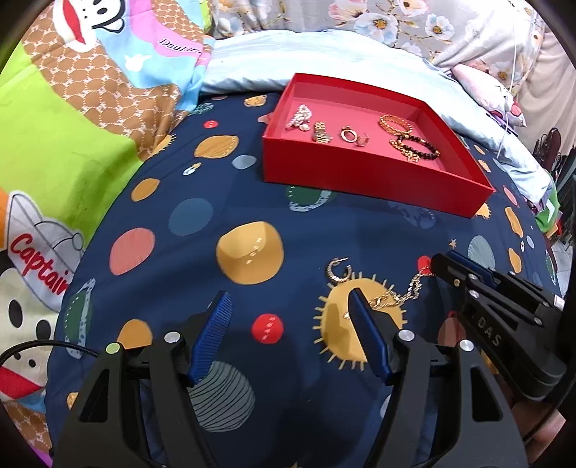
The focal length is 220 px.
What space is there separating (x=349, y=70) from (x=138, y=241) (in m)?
0.511

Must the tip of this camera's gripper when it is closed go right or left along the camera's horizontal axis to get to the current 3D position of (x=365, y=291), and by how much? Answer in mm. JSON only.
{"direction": "right", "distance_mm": 55}

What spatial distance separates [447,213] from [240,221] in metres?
0.208

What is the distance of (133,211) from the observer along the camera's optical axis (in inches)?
6.98

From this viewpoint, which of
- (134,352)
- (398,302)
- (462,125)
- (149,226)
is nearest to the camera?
(134,352)

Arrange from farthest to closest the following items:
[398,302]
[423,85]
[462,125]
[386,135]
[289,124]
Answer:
[423,85] → [462,125] → [386,135] → [289,124] → [398,302]

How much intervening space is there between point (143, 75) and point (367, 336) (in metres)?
0.452

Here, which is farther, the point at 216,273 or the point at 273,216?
the point at 273,216

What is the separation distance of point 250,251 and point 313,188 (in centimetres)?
8.9

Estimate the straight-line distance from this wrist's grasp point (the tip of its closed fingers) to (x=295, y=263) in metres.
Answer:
0.030

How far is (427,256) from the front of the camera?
0.165 meters

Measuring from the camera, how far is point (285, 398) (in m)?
0.105

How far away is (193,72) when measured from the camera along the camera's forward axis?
0.943ft

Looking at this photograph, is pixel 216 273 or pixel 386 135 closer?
pixel 216 273

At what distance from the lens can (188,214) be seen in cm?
17.7

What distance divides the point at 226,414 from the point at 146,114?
34.1cm

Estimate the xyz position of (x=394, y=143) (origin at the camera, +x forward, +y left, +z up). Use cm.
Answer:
(26.3, -14.8, 12.5)

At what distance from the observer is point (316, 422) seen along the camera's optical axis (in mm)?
96

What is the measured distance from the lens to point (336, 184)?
191 millimetres

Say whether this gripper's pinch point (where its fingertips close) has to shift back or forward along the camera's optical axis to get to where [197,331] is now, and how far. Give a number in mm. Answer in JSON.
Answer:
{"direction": "back", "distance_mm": 53}

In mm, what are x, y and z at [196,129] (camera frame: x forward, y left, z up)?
(267, 129, 147)

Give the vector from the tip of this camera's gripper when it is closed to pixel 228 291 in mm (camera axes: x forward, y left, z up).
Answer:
(12, 40, -4)

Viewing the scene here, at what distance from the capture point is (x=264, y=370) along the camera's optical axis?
0.376ft

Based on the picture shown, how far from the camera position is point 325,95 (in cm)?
32.1

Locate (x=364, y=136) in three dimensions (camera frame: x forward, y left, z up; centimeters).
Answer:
(26.7, -10.4, 13.2)

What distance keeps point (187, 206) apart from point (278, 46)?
0.691 metres

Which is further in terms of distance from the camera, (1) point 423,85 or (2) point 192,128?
(1) point 423,85
